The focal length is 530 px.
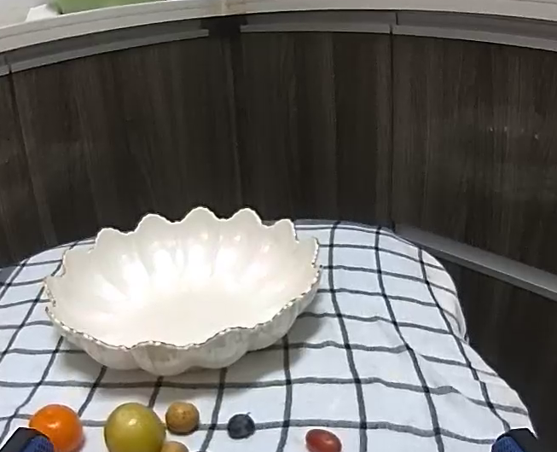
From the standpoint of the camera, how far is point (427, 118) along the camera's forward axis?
0.745 m

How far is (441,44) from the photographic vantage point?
0.688 metres

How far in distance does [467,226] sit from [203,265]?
39.7 centimetres

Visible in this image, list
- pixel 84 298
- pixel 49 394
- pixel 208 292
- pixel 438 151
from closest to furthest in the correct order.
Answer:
1. pixel 49 394
2. pixel 84 298
3. pixel 208 292
4. pixel 438 151

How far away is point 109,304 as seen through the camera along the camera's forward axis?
560 millimetres

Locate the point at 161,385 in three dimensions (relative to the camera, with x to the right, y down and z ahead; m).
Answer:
(-0.105, 0.142, 0.449)

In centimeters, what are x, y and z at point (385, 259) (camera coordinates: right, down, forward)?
(13.1, 4.0, 63.3)

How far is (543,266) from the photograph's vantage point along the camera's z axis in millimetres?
676

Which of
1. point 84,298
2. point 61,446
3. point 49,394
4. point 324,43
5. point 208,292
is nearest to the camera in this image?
point 61,446

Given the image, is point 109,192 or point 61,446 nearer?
point 61,446

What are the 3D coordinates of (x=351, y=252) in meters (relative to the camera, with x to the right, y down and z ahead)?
(0.092, 0.033, 0.657)

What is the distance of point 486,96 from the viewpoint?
0.665 metres

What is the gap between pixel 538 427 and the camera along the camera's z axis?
0.745 metres

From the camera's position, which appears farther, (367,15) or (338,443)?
(367,15)

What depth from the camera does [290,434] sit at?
0.386m

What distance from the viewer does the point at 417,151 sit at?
2.552 feet

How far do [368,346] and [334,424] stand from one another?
0.108m

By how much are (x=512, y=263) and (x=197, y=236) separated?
1.466 ft

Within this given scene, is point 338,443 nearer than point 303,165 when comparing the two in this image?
Yes

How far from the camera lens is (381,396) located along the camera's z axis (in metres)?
0.414

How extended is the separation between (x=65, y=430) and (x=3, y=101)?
574mm

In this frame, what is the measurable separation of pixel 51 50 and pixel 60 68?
0.116ft

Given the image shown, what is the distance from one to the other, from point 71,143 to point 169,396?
55.4 cm
